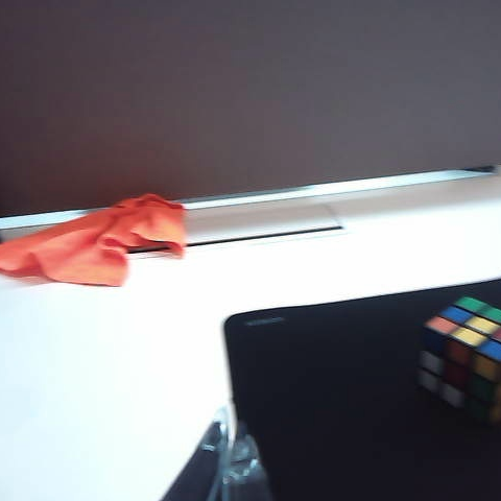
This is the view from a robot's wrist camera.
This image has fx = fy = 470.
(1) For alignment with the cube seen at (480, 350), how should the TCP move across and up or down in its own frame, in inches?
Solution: Right 5.6 inches, down 5.1 inches
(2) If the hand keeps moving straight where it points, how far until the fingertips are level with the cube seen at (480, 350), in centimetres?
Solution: About 17.8 centimetres
